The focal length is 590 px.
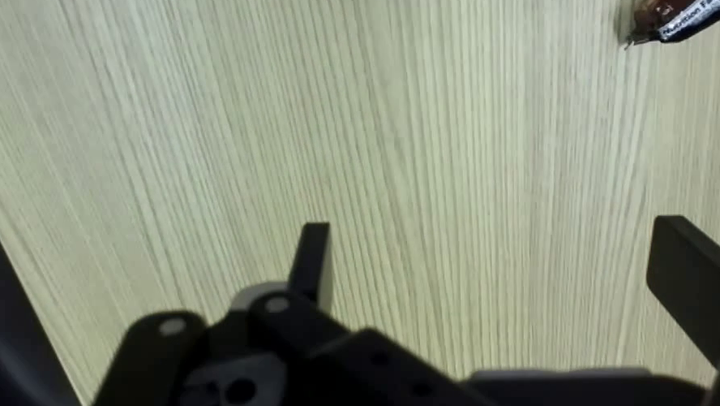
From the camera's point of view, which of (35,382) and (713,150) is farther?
(35,382)

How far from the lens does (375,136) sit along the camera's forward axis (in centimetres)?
34.8

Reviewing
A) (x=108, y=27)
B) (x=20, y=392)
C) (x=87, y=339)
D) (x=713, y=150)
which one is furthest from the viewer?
(x=20, y=392)

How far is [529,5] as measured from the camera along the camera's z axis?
30.9 cm

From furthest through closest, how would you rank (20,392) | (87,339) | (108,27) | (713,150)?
(20,392)
(87,339)
(713,150)
(108,27)

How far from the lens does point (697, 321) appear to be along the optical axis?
135mm

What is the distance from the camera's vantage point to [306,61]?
32.8 cm

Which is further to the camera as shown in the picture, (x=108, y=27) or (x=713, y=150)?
(x=713, y=150)

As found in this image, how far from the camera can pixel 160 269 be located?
398 millimetres

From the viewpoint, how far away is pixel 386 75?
1.083 feet

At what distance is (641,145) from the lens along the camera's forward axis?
345 mm

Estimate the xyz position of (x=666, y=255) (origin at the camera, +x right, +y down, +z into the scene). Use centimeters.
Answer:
(7.7, 1.3, 14.7)

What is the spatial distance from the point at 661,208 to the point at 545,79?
11.7cm

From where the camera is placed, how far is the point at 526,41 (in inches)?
12.54

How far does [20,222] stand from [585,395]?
386mm

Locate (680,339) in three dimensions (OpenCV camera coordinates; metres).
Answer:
(0.226, 0.096, 0.415)

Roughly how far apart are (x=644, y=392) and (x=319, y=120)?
0.899 feet

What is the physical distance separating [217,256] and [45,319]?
0.136 m

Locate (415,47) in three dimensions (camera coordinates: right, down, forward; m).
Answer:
(0.031, -0.086, 0.322)

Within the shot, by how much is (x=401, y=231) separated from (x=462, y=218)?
0.039 metres

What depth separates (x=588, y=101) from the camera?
13.13 inches

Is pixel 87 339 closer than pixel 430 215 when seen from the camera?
No

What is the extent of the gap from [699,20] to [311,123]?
0.209m
